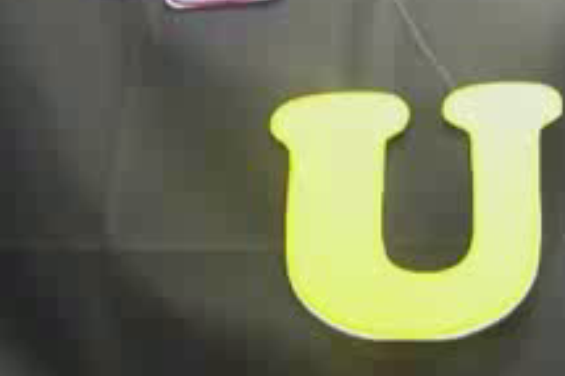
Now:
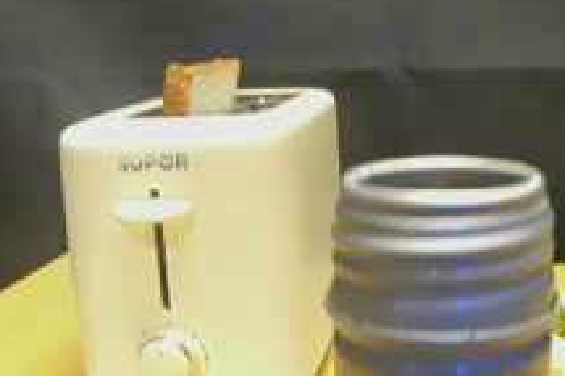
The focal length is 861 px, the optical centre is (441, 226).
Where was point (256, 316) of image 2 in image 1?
out of view
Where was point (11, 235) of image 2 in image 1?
out of view
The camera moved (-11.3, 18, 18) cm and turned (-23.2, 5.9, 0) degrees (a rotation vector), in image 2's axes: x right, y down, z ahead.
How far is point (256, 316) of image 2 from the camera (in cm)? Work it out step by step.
Same point in image 1: out of view, so can't triangulate
Estimated depth: about 37.5 cm
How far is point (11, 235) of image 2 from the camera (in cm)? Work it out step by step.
Same point in image 1: out of view, so can't triangulate
Estimated depth: about 71.9 cm
